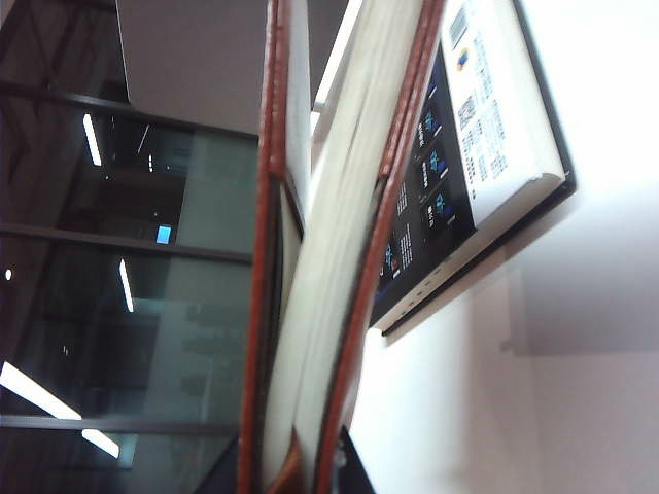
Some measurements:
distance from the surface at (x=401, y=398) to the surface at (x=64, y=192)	3.46 m
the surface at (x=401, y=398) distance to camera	0.38 m
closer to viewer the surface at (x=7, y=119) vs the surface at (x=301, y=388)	the surface at (x=301, y=388)
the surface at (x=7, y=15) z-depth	3.31 m
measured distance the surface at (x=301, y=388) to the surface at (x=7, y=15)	4.33 m
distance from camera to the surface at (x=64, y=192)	3.23 m
